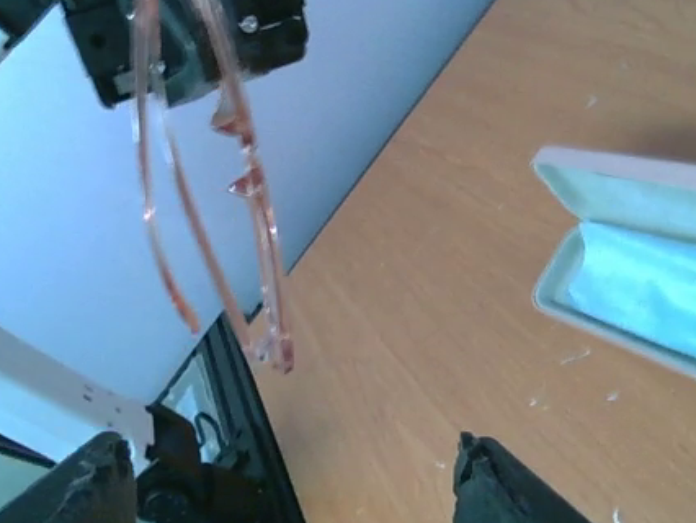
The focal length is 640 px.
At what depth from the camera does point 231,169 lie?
758 mm

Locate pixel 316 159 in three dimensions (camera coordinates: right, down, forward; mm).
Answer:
(-41, -127, 792)

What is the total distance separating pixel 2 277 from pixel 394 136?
0.485m

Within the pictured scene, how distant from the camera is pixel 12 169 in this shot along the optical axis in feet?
2.191

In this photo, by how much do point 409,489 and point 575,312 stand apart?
175 mm

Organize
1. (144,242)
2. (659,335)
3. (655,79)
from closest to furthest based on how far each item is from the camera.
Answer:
(659,335)
(655,79)
(144,242)

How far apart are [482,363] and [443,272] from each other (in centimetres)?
10.3

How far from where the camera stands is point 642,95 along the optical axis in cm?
48.5

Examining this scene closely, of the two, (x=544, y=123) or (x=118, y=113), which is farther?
(x=118, y=113)

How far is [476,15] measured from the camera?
0.776 m

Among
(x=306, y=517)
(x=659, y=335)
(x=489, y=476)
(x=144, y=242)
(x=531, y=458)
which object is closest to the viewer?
(x=489, y=476)

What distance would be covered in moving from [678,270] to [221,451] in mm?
480

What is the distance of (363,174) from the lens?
29.31 inches

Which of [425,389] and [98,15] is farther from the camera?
[425,389]

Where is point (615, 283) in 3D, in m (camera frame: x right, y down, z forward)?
(0.171, 0.014, 0.428)

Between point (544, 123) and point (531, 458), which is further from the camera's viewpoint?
point (544, 123)

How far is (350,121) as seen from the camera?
0.784m

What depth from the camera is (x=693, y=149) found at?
0.434m

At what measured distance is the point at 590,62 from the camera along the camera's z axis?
0.541 metres

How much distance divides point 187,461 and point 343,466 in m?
0.131

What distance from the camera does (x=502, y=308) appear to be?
49.5cm

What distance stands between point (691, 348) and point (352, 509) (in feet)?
0.913

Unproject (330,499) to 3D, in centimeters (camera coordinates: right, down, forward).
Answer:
(-1.5, 19.7, 53.8)
